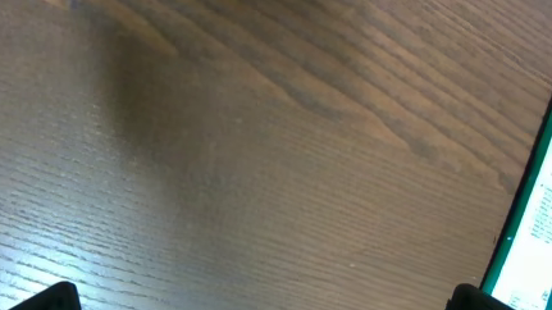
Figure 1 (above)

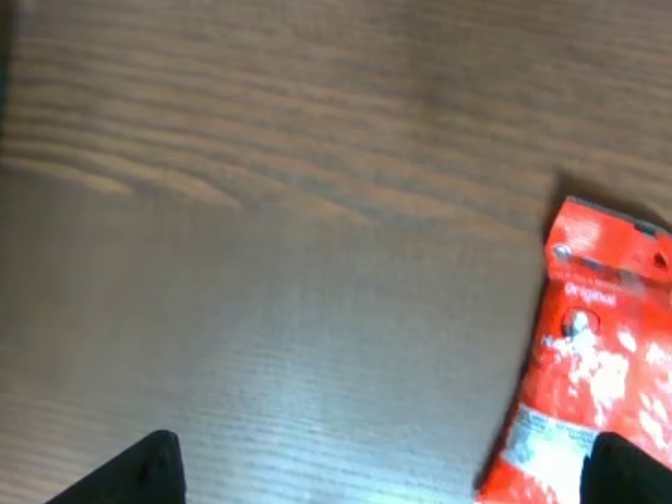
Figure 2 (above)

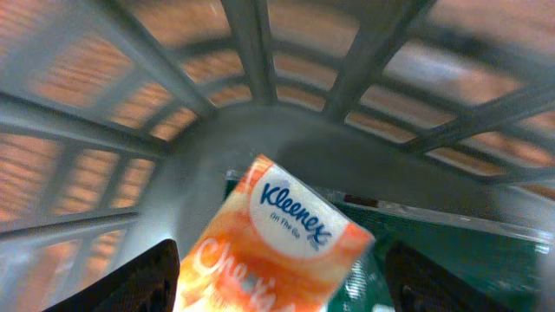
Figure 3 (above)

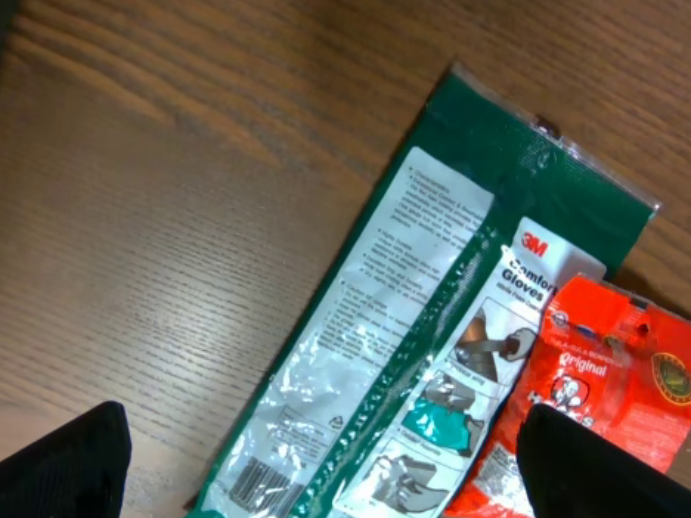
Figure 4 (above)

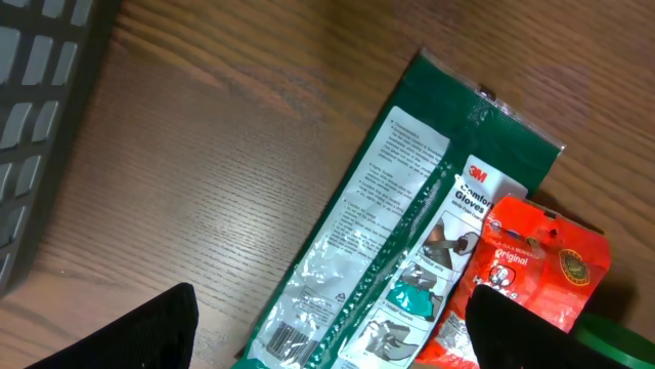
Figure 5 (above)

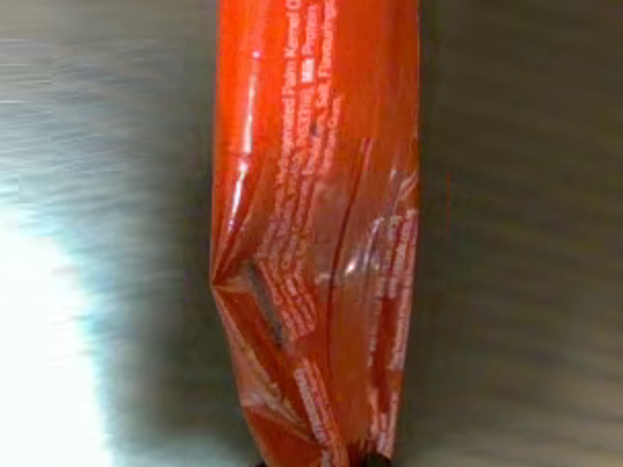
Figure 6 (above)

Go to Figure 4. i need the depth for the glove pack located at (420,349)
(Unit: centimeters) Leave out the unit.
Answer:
26.4
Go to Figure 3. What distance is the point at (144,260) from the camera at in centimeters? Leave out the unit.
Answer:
7.7
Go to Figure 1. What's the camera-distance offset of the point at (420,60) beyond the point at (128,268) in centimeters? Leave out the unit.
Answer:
5.6
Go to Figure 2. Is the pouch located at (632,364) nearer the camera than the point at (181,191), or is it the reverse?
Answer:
pouch located at (632,364)
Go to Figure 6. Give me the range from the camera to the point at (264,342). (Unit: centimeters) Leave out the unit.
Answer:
7.9
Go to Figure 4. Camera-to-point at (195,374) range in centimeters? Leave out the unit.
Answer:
27.1
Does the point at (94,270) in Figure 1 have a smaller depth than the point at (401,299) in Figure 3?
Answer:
Nope.
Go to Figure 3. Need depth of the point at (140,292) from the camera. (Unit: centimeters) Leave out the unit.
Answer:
7.3
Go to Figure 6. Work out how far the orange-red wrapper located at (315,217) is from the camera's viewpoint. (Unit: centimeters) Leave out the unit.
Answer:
7.8
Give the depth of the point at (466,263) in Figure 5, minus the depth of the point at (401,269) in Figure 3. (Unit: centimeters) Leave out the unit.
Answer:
18.2
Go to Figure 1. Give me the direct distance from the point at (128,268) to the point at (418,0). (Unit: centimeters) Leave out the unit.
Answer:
24.6
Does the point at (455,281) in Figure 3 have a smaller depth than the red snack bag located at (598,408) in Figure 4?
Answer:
Yep.
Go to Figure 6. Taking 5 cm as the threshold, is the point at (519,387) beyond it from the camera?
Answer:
Yep.
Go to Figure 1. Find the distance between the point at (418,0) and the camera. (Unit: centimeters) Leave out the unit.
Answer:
27.8
